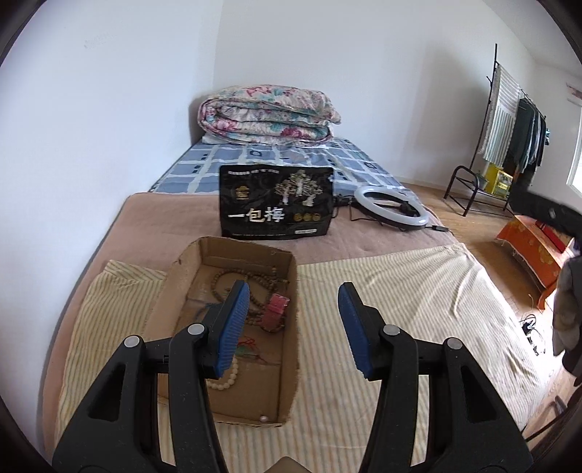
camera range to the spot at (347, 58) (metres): 1.24
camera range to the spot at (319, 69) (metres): 1.29
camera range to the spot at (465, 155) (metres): 1.76
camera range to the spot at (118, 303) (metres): 0.27
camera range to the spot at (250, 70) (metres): 1.24
